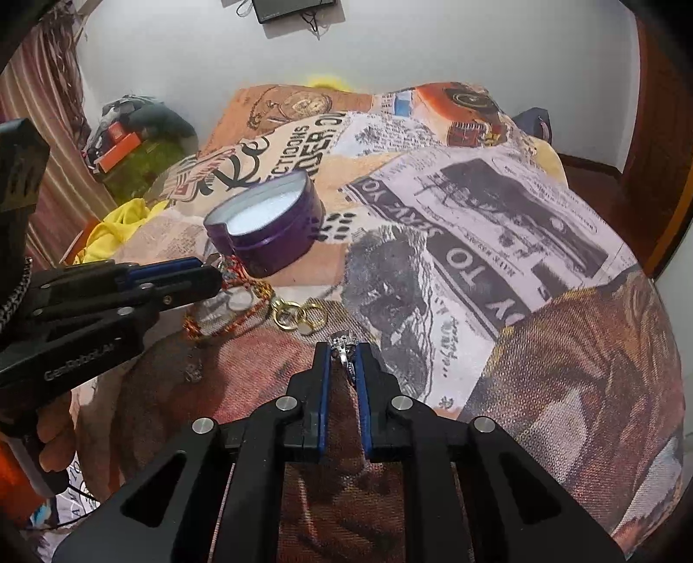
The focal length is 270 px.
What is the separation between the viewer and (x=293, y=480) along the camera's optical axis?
90 millimetres

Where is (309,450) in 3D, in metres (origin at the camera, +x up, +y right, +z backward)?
(-0.046, -0.008, -0.064)

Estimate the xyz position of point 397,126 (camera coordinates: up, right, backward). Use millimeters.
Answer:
(228, 85, -327)

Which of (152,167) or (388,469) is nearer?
(388,469)

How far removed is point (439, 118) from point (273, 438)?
63.2 cm

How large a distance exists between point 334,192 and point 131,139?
156.2 cm

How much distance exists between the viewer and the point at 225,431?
0.067 m

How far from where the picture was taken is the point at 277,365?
0.435ft

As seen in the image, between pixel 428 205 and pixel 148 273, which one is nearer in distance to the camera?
pixel 148 273

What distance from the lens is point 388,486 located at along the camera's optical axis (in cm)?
8.7

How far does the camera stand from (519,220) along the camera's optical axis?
159 millimetres

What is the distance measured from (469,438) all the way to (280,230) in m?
0.151

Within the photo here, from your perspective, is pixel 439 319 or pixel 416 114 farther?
pixel 416 114

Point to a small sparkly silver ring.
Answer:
(344, 347)

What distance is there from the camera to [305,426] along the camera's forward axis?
0.071m

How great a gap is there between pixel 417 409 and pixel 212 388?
0.353 feet

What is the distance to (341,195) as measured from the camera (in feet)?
0.784

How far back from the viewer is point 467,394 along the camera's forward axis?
0.100 meters
